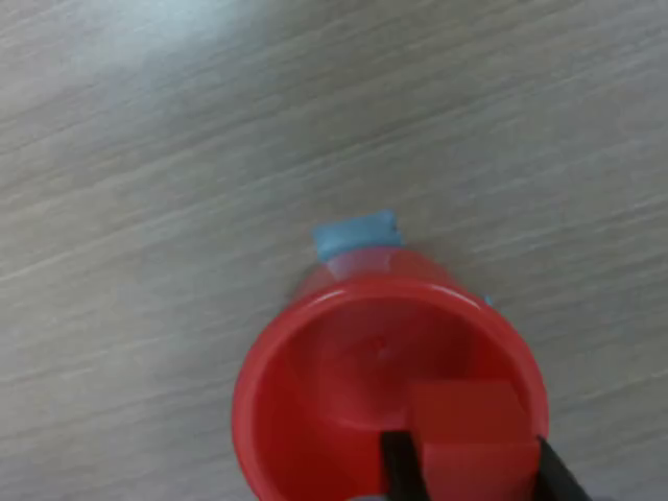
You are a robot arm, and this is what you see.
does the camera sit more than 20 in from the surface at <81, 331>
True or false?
False
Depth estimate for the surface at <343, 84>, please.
9.5 in
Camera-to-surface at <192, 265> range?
10.3 in
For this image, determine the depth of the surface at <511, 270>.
10.2 in
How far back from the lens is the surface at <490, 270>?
10.2 in
